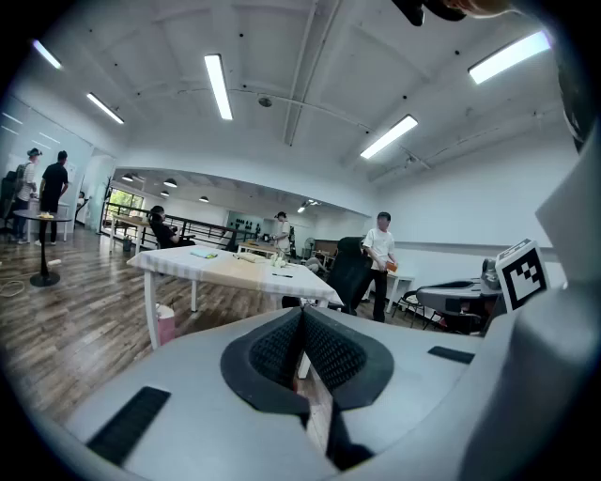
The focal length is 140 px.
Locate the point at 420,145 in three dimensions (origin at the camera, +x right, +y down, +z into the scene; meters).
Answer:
(2.380, -1.875, 2.001)

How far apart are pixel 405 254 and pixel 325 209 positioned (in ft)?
13.116

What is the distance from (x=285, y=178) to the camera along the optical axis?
335.0cm

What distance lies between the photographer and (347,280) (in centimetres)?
128.2

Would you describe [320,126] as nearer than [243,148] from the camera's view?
Yes

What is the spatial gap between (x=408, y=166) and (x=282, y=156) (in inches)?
117.59

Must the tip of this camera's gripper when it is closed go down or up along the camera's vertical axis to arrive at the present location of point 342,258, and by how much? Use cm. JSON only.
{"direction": "down", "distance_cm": 15.3}

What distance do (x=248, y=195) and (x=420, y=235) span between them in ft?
18.620

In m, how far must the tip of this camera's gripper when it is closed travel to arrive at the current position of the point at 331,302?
0.841

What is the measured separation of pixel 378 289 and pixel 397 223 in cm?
205.1

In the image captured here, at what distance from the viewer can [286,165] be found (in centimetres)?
335.0

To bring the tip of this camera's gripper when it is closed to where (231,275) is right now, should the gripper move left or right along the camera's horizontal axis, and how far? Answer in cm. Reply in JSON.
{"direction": "left", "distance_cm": 38.0}

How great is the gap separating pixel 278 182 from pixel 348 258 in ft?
8.816

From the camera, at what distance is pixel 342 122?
2.336 meters

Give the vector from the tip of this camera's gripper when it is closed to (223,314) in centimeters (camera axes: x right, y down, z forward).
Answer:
(-93.1, 84.5, 136.7)

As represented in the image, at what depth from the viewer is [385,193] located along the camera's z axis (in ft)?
11.948

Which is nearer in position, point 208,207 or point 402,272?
point 402,272

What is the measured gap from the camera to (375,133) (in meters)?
2.192

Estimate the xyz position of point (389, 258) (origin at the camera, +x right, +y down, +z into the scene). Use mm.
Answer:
(1446, 311, 2078)

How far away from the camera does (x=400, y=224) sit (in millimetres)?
3033

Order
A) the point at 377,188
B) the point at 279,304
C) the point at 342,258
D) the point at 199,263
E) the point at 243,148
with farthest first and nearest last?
the point at 377,188
the point at 243,148
the point at 279,304
the point at 342,258
the point at 199,263

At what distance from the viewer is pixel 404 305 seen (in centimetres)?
260.5

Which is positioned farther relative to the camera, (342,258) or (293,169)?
(293,169)

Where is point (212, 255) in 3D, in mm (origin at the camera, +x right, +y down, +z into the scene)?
(-685, 121, 1014)

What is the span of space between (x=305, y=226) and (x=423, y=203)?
168.19 inches

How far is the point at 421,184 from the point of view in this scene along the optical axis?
2557 mm

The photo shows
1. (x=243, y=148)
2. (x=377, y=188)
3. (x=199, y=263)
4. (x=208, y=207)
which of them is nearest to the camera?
(x=199, y=263)
